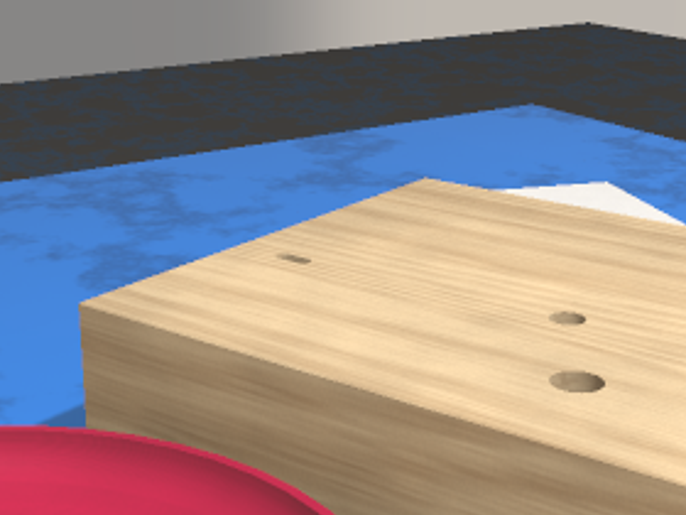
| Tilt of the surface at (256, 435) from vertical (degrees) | 0 |
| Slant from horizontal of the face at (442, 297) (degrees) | 0 |
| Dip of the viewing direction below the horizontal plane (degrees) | 18 |
